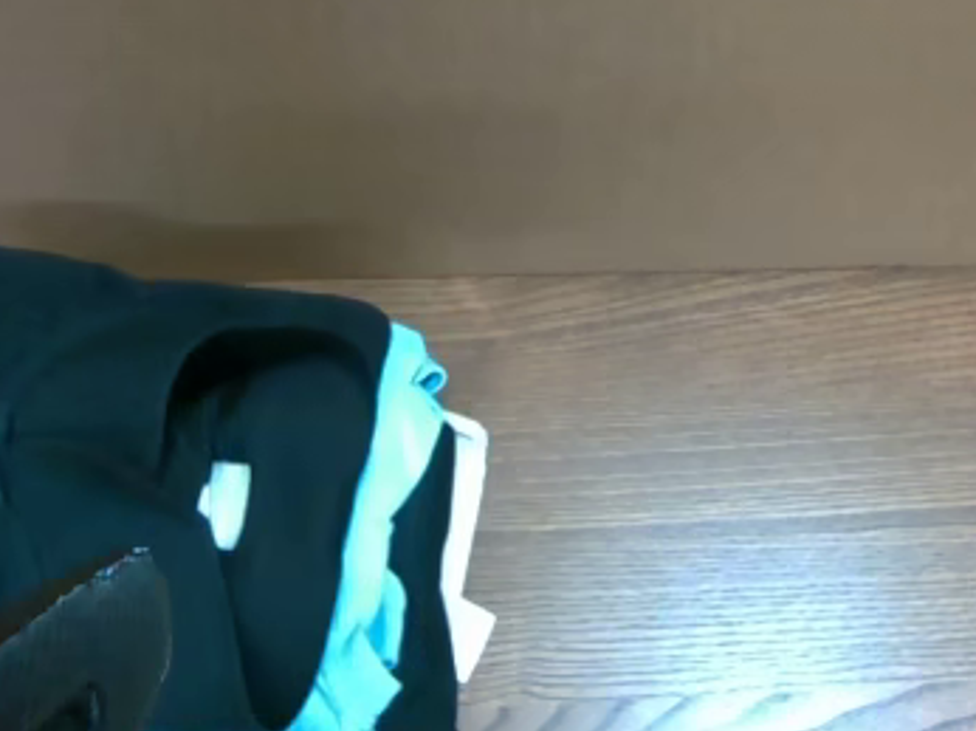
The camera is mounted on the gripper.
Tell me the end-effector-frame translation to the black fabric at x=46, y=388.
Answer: Using the gripper's own axes, the move from the fingertips to the black fabric at x=46, y=388 is 205 mm left, 110 mm down and 208 mm forward.
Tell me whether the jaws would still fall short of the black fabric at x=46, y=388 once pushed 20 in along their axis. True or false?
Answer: False.
